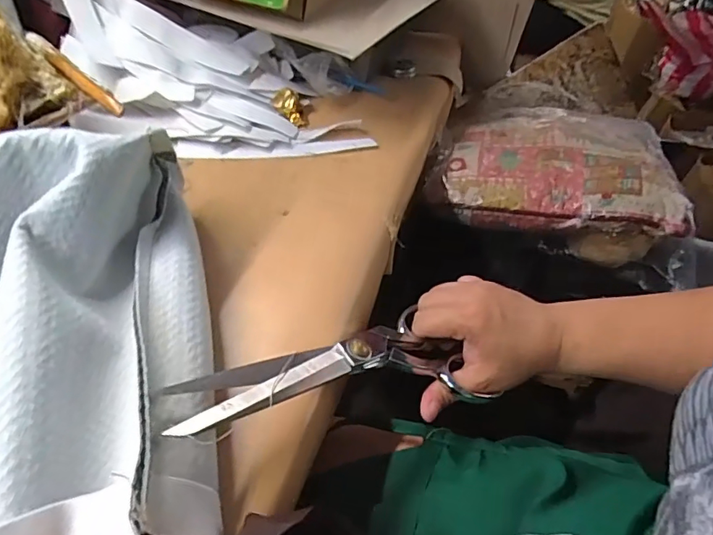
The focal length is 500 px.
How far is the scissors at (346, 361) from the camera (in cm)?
29.9
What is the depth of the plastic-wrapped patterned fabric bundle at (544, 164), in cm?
62.6
